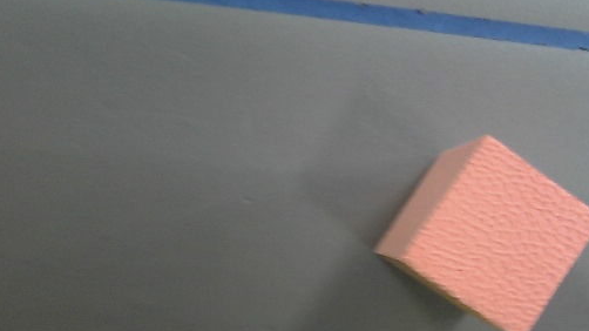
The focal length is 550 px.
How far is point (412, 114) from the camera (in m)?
0.278
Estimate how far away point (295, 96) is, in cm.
27.2
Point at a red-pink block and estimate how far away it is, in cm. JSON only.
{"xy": [488, 232], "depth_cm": 21.9}
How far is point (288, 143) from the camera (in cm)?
27.2
